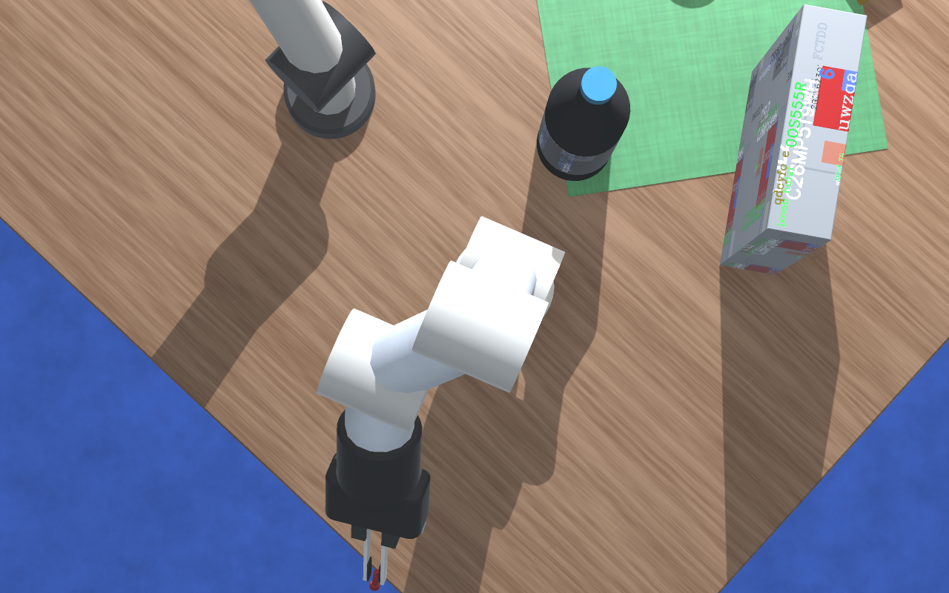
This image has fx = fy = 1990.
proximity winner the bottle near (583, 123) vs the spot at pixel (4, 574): bottle near (583, 123)
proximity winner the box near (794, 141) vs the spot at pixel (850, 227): box near (794, 141)
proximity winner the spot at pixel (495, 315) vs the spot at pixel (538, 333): spot at pixel (495, 315)
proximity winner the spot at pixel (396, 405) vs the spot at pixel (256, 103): spot at pixel (396, 405)
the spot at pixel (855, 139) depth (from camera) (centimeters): 200
